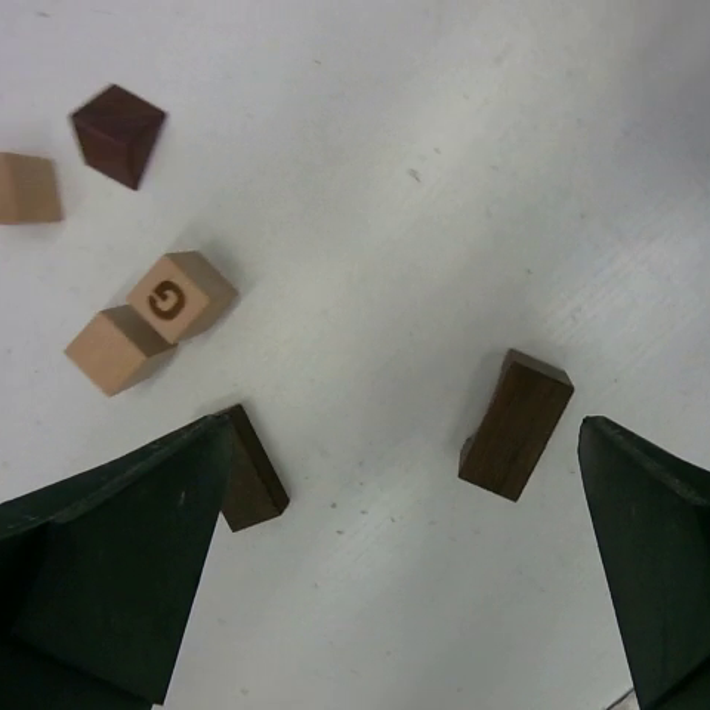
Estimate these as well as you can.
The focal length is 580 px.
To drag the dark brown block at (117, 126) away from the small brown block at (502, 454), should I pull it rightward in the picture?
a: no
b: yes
a
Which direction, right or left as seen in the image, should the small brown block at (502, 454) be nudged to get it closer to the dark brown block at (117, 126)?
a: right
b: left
b
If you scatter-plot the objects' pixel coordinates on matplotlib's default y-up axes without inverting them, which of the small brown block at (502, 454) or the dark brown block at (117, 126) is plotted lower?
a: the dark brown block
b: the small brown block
a
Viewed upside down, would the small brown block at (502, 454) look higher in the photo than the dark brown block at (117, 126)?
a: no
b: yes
b
